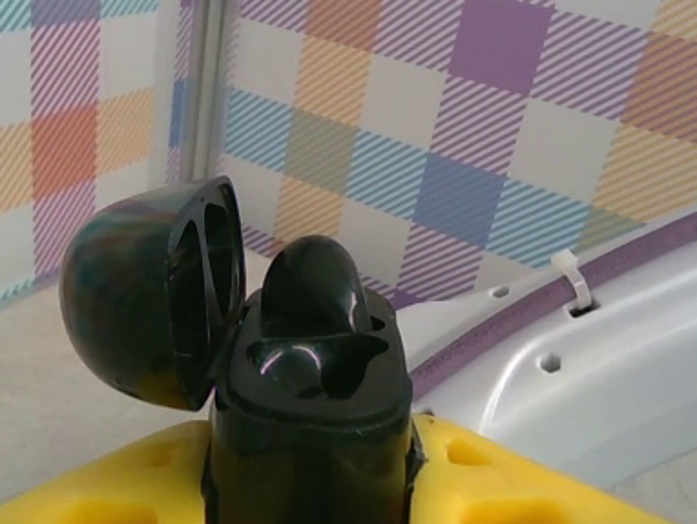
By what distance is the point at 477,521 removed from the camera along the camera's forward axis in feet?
0.257

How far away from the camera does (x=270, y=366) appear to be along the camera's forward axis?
8.4 cm

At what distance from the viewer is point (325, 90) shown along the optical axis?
0.819 meters

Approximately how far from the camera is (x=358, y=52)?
0.783 meters

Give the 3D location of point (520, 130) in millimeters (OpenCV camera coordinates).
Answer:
(176, -135, 736)

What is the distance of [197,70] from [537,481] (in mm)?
835

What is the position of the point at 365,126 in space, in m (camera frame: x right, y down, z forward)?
(0.019, -0.155, 0.813)

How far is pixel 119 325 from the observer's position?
0.086 meters

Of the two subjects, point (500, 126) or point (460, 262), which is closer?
point (500, 126)

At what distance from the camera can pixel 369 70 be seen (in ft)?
2.579

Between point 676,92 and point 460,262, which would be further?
point 460,262

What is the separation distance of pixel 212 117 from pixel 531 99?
1.281 ft

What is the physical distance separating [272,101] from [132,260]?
79.9 cm

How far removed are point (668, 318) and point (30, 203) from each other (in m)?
0.655

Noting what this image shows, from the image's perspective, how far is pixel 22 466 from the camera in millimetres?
522

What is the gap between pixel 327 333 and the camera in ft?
0.297

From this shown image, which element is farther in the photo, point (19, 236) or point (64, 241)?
point (64, 241)

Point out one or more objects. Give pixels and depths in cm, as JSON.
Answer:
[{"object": "open charging case", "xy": [311, 411], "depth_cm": 7.4}]
